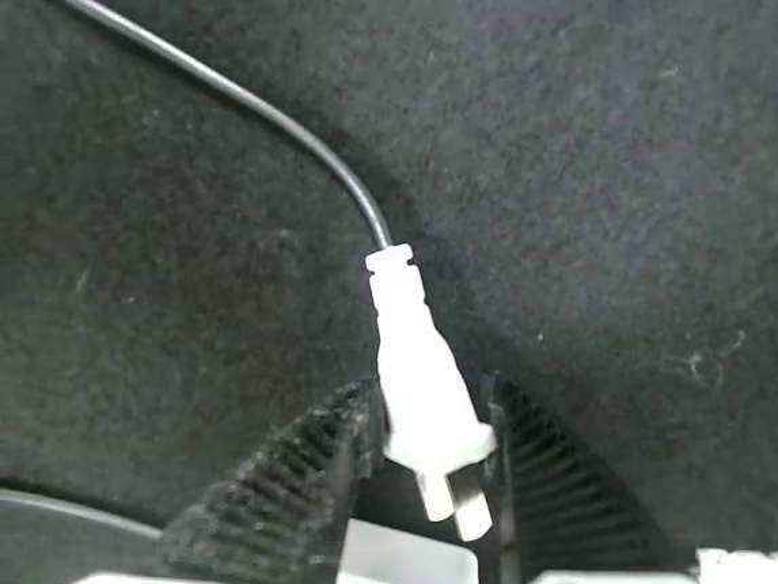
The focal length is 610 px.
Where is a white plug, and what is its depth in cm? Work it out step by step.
Pixel: (405, 327)
Endpoints: (369, 287), (480, 536)
Size in pixels = √((480 − 369)² + (536 − 287)²) = 273 px
Actual size ≈ 5.3 cm
Depth = focal length × actual size ÷ size in pixels = 610 × 5.3 ÷ 273 = 11.8 cm
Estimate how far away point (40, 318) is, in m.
0.12
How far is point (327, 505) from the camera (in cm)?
9.4
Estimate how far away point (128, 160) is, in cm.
11.1
